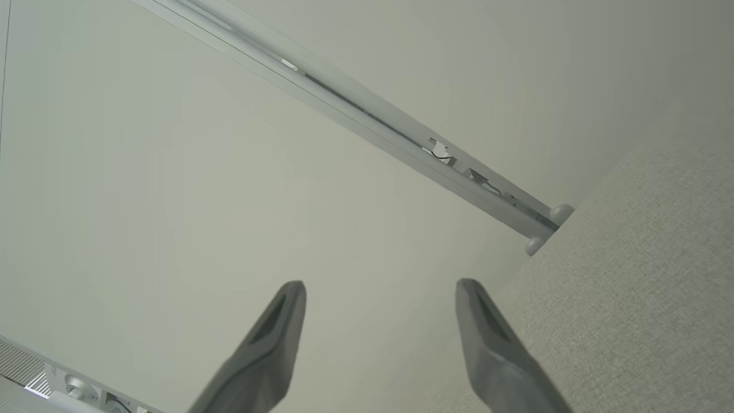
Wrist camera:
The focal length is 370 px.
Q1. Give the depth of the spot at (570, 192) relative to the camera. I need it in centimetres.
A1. 64.0

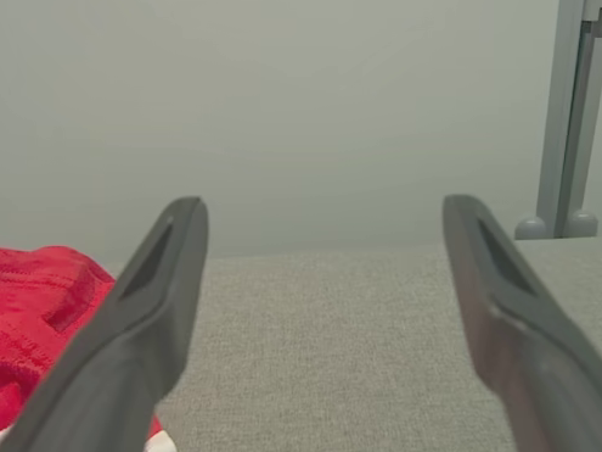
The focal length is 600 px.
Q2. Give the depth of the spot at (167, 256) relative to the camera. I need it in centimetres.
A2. 9.1

